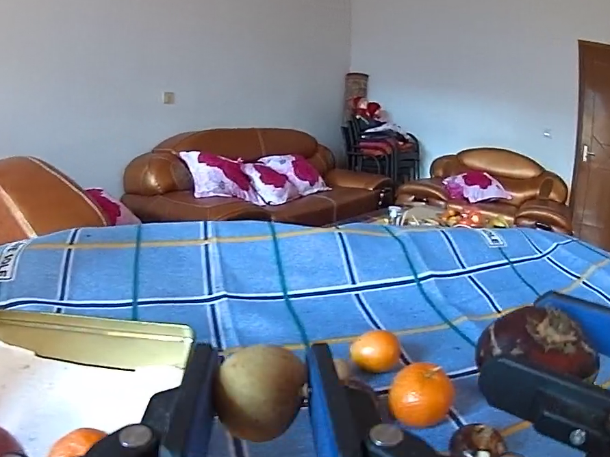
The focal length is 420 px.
Q1. After trading the spots of the small pale round fruit at <259, 383> and the orange at <422, 393>, which way would the orange at <422, 393> have moved in the picture, left or right?
A1. left

Q2. If you cut out the small pale round fruit at <259, 383> and the orange at <422, 393> and pasted them in a row keeping their left-to-right order, which would be leftmost, the orange at <422, 393> or the small pale round fruit at <259, 383>?
A2. the small pale round fruit

Q3. By the rule that equal-sized things look smaller with distance, which of two equal-sized objects at these positions would seem largest, the orange at <422, 393> or the small pale round fruit at <259, 383>?
A3. the small pale round fruit

